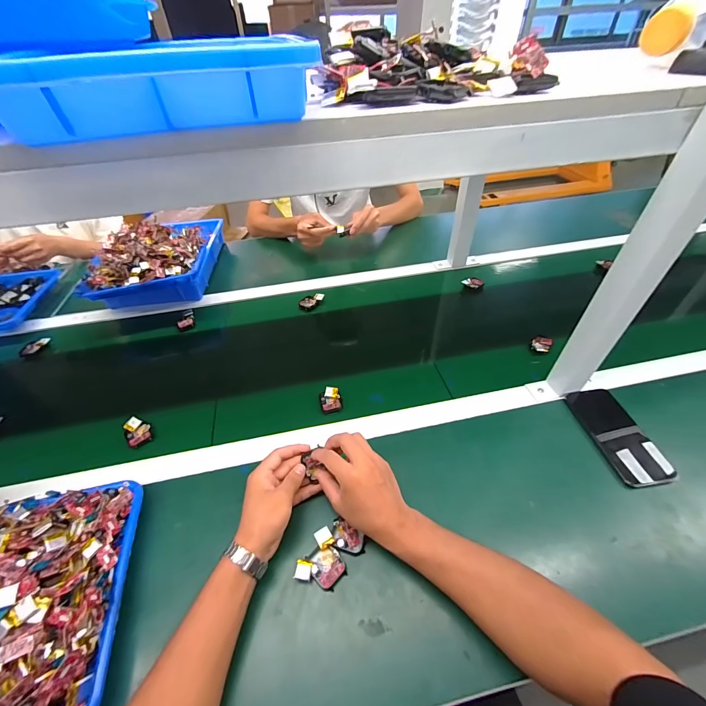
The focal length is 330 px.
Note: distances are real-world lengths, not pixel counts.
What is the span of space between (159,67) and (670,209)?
482 millimetres

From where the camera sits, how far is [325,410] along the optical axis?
558mm

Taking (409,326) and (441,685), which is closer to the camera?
(441,685)

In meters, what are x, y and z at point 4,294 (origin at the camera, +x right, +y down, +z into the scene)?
(-0.815, -0.137, 0.772)

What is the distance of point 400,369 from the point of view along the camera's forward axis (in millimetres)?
635

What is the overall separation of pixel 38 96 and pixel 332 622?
0.51 metres

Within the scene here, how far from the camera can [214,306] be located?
783mm

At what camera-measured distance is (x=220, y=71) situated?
21.6cm

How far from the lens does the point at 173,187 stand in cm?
29.3

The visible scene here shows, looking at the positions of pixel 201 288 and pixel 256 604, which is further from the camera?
pixel 201 288

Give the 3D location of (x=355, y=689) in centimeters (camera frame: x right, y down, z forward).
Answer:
(0.2, 33.6, 33.0)

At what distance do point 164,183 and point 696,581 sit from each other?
0.70 m

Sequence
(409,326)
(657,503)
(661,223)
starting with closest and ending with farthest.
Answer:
(661,223) < (657,503) < (409,326)

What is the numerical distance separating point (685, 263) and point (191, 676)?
1.59 metres

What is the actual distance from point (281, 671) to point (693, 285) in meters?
1.50

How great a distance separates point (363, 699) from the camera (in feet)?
1.07

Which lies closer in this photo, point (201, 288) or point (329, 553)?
point (329, 553)

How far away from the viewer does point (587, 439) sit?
495 millimetres

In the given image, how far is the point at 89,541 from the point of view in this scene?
0.40m

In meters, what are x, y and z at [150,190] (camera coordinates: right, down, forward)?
(-0.177, -0.143, 0.289)

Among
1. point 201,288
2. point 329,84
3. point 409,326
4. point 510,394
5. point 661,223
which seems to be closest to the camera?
point 329,84

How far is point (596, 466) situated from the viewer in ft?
1.54

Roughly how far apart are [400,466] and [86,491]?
0.43 metres
